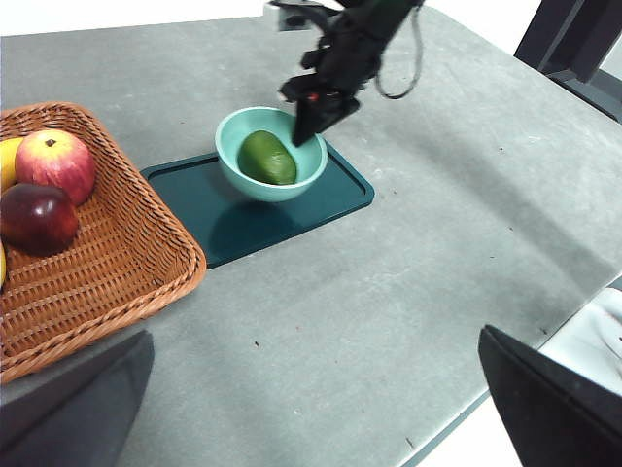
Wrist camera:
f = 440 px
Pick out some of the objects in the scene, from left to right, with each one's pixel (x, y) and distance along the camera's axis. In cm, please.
- yellow fruit: [8, 148], 44.1 cm
- red apple: [37, 220], 38.0 cm
- red apple: [57, 158], 41.6 cm
- brown wicker basket: [129, 258], 43.5 cm
- dark green tray: [228, 225], 50.2 cm
- green avocado: [262, 157], 50.2 cm
- mint green bowl: [311, 157], 52.6 cm

